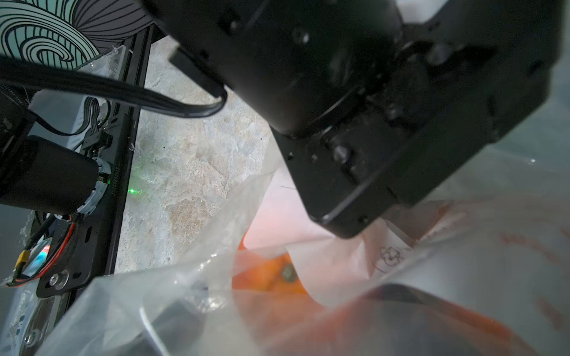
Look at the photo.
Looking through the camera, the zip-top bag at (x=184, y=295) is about 0.082 meters away.
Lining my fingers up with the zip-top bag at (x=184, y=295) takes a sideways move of 0.044 meters to the left.
